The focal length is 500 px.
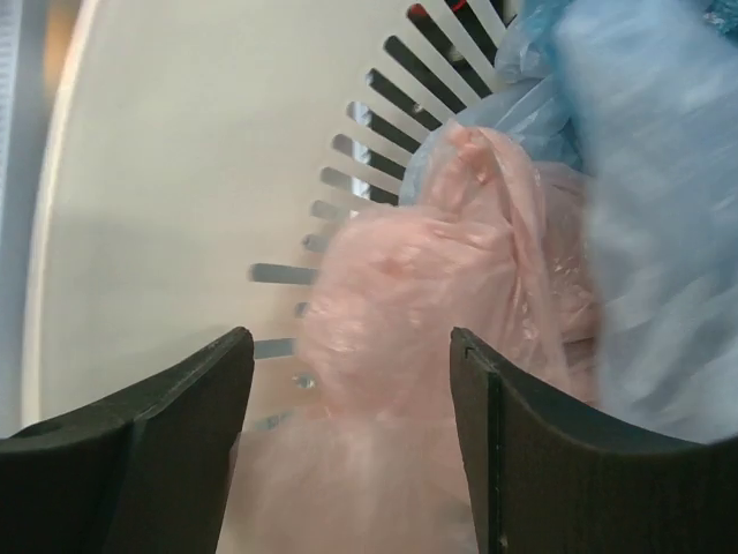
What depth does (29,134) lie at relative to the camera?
1.527 ft

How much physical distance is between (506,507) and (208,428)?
0.06 m

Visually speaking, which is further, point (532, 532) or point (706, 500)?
point (532, 532)

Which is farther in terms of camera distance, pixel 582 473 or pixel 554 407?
pixel 554 407

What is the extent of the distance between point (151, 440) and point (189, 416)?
0.02 meters

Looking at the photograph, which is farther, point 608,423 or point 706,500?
point 608,423

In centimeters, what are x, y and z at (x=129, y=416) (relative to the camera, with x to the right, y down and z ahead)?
(-3.9, 2.3, 8.1)

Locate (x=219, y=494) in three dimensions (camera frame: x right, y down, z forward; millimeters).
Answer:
(-35, 50, 115)

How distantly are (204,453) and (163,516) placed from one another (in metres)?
0.02

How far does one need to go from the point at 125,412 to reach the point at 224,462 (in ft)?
0.14

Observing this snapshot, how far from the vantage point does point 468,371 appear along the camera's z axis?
0.389ft

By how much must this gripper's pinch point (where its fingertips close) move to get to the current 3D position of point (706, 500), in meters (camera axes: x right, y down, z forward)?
(0.033, 0.000, -0.109)

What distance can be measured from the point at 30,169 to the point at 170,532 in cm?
49.7

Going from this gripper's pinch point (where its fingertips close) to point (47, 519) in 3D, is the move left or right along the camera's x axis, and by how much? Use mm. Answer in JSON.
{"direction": "left", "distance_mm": 31}

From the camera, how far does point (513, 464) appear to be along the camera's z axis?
8.3cm

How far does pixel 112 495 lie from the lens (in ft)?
0.22

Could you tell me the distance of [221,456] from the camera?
0.382 feet

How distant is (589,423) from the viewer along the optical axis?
0.08m

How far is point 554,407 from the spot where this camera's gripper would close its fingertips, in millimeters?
74

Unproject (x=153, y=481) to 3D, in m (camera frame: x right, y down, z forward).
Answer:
(-0.035, 0.033, 0.081)

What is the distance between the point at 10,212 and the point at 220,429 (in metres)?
0.46

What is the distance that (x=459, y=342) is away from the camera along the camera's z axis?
13.3 cm

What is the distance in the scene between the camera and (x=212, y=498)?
4.31 inches

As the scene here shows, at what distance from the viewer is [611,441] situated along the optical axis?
0.07 m
